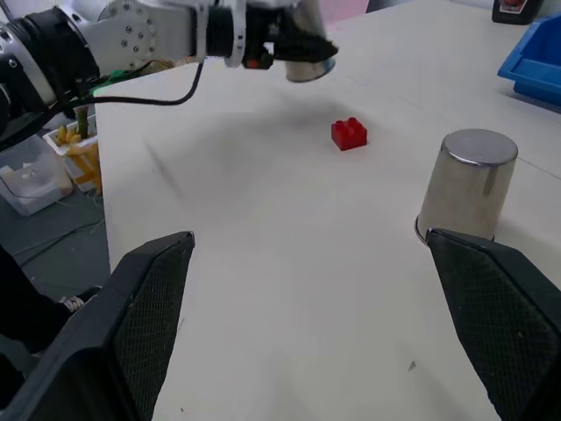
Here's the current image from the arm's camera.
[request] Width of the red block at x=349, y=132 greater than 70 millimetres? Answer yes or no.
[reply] No
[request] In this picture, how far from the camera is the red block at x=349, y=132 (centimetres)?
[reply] Around 37.5 centimetres
